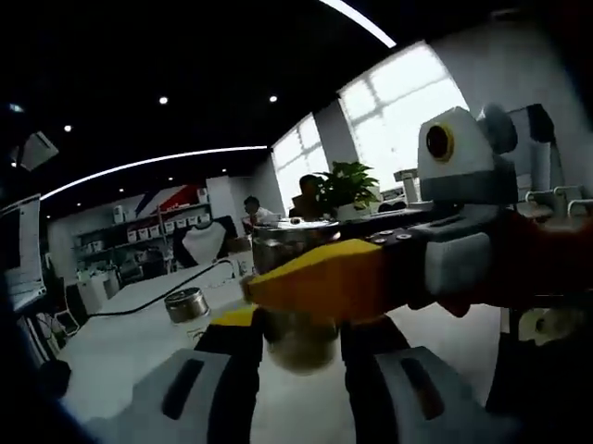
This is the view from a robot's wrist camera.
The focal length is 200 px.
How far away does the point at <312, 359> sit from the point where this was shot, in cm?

8.6 cm

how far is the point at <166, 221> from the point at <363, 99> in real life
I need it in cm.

489.7 cm

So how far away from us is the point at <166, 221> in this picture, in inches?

156.5 in

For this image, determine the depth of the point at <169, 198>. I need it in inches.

165.7 in

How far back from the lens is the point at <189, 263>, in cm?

103.9 cm

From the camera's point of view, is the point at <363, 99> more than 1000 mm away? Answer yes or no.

yes

